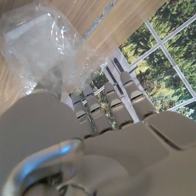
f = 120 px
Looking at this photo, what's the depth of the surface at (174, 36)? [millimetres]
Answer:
396
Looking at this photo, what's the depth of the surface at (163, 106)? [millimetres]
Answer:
452
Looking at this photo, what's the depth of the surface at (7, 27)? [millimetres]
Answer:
113
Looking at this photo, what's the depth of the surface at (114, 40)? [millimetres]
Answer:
368
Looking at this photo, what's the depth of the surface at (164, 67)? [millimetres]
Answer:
423
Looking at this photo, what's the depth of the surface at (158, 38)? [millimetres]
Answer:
415
